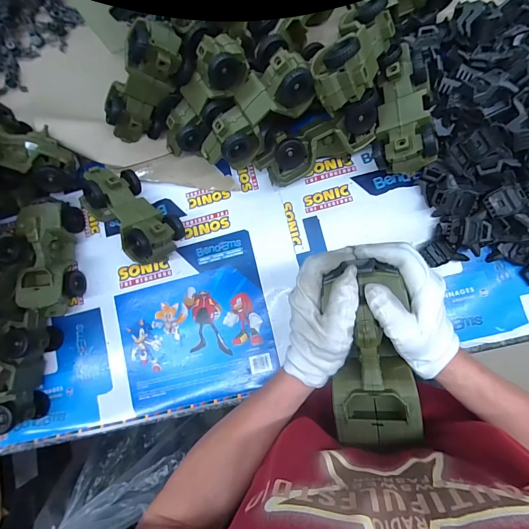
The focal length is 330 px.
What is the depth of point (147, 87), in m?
0.471
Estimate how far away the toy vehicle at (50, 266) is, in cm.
55.2
